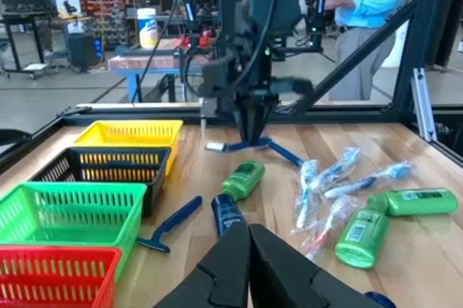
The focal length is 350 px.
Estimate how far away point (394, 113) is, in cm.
72.2
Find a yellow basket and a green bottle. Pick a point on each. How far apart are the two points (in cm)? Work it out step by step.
Yellow basket: pixel (144, 133), depth: about 60.9 cm
Green bottle: pixel (245, 177), depth: about 47.4 cm
Difference across the image: about 18.3 cm
Depth difference = 60.9 - 47.4 = 13.5 cm
Total distance = sqrt(difference across the image^2 + depth difference^2) = sqrt(18.3^2 + 13.5^2) = 22.7 cm
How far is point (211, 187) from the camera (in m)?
0.500
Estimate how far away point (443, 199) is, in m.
0.411
